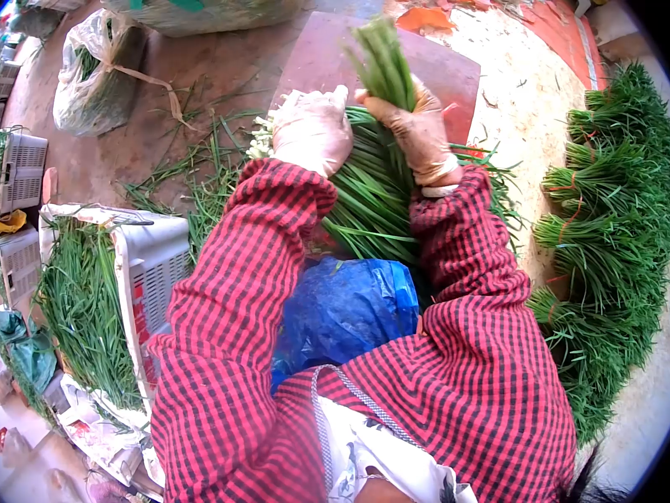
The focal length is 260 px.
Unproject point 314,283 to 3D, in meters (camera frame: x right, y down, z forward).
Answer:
(-0.026, 0.039, 0.313)

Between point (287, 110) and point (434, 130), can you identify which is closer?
point (434, 130)

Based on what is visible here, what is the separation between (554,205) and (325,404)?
0.92m

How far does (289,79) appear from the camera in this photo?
350 mm

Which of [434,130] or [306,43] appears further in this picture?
[306,43]

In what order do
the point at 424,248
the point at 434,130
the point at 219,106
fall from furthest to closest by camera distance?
1. the point at 219,106
2. the point at 424,248
3. the point at 434,130

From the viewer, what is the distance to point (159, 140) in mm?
659

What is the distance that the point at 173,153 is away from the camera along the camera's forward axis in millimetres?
665

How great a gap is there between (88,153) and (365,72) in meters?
1.16

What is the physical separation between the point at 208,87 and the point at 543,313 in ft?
4.33

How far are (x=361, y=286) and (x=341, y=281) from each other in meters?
0.03

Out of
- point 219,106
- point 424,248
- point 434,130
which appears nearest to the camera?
point 434,130

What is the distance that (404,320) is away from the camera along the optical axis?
11.56 inches

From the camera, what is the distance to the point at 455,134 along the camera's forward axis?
360 millimetres

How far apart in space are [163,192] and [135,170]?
0.18 m

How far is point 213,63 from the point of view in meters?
0.61

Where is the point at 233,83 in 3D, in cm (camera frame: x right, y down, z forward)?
(-30.0, -52.3, 62.6)

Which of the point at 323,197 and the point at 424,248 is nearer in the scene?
the point at 323,197

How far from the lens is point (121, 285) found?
382mm

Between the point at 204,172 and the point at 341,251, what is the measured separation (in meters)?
0.55

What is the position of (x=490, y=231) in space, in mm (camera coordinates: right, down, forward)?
(184, -24, 261)

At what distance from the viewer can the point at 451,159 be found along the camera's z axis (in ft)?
0.82

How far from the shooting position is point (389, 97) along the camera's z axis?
23.7cm
